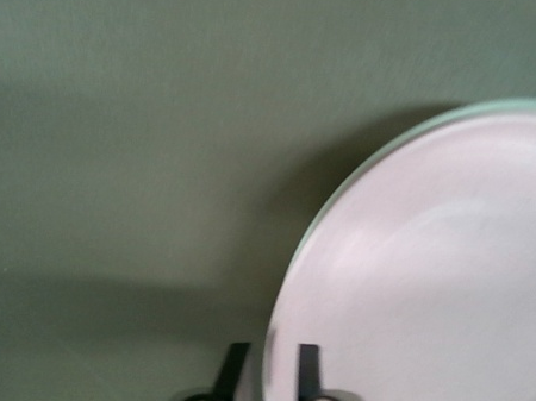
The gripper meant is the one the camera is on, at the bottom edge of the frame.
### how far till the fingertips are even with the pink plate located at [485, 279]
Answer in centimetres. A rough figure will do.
5 cm

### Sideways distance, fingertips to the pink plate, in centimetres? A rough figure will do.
10 cm right

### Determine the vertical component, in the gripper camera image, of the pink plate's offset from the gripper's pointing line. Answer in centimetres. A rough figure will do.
3 cm up

